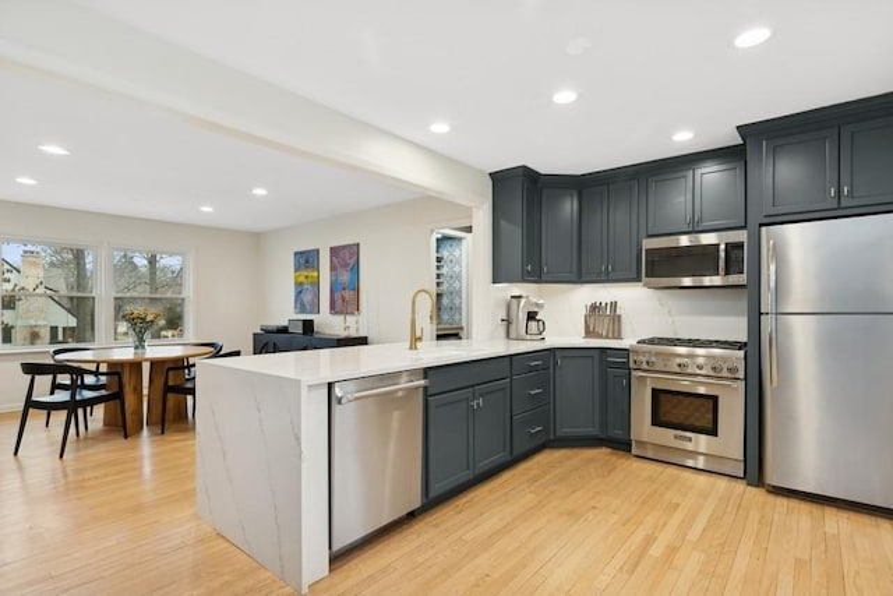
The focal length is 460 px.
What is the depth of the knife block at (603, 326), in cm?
442.2
